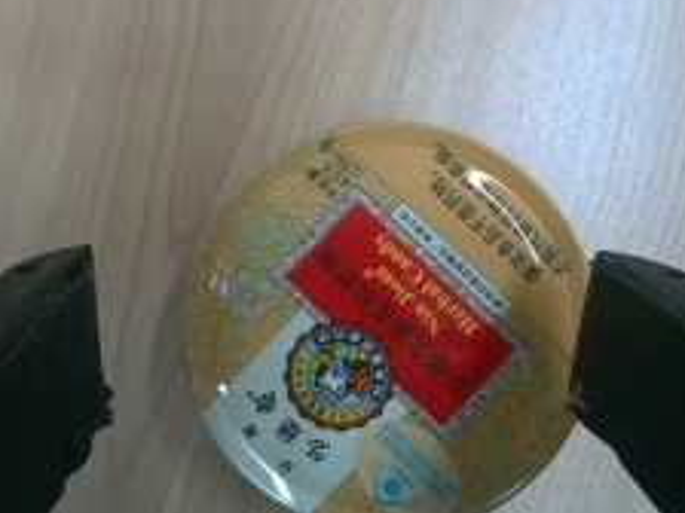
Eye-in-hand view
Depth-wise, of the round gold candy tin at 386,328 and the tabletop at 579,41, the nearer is the round gold candy tin.
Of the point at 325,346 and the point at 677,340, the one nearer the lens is the point at 677,340.
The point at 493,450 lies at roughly 4 in from the camera.
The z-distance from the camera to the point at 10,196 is 5 in.
